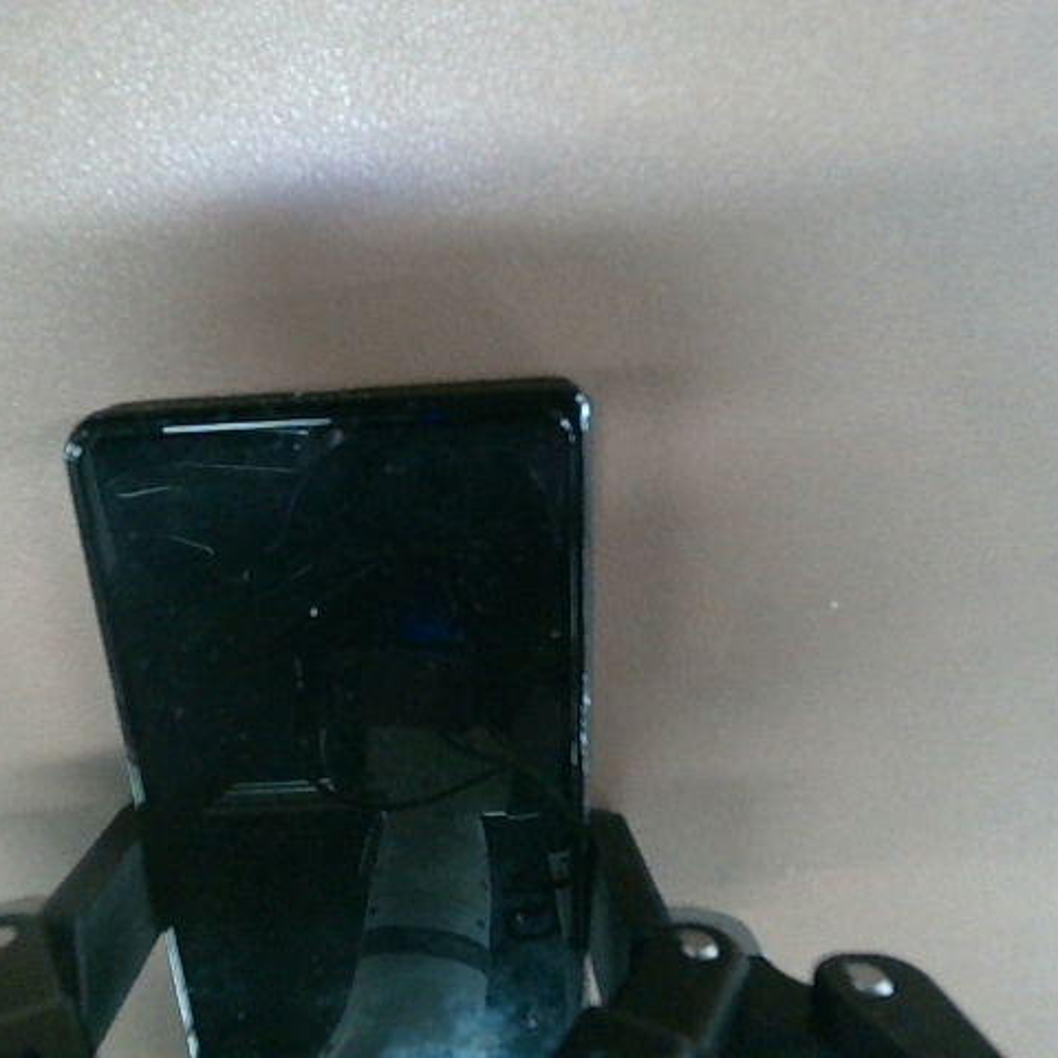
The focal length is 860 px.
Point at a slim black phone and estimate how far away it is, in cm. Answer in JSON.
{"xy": [336, 578], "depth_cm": 12.0}
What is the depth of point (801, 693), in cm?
14.1
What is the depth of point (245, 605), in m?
0.121
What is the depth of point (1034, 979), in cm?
16.4
